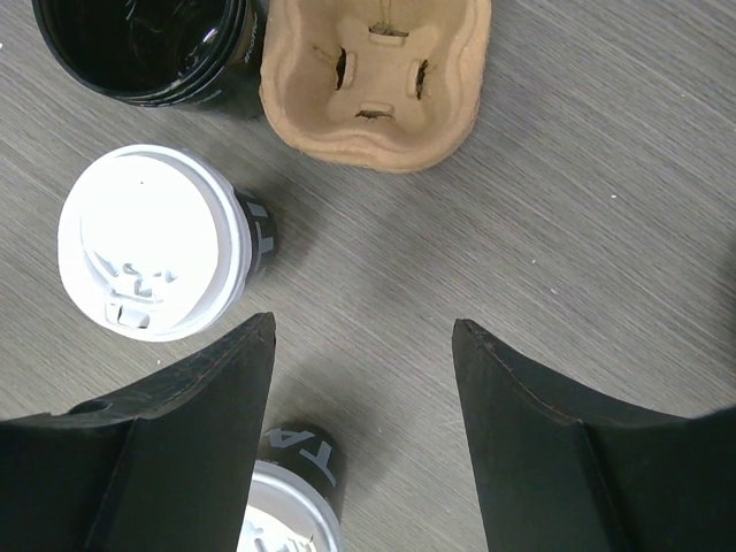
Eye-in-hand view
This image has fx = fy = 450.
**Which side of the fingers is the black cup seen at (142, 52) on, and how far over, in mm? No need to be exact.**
117 left

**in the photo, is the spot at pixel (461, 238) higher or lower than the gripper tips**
higher

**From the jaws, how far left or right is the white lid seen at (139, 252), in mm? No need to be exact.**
100 left

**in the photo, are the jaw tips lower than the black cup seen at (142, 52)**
yes

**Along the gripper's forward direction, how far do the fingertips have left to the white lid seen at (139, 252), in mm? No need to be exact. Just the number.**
53

